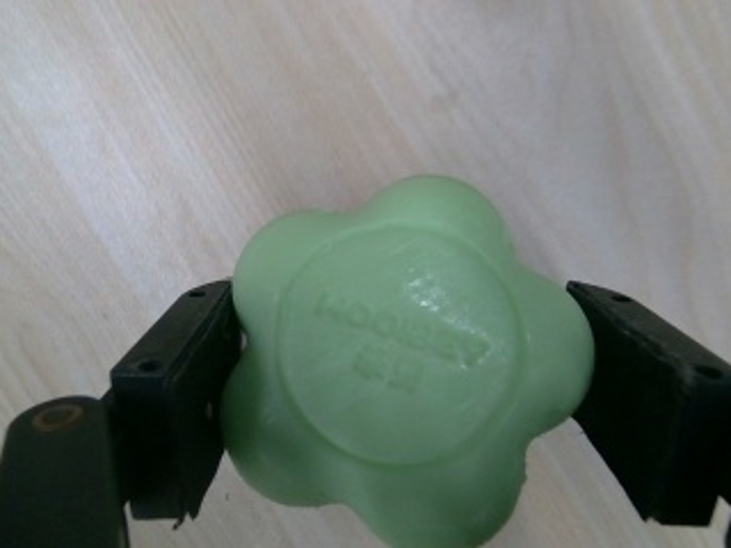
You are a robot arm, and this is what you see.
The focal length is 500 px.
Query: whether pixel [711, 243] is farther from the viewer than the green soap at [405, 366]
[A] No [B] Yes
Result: [B]
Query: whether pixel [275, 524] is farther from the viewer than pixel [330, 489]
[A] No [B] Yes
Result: [B]
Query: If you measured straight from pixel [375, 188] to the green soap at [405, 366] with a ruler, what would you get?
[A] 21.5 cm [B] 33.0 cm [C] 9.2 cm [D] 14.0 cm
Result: [C]
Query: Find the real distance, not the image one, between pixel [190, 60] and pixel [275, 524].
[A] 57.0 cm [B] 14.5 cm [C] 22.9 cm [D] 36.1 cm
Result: [B]
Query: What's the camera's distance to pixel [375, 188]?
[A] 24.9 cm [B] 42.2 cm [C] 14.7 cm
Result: [C]
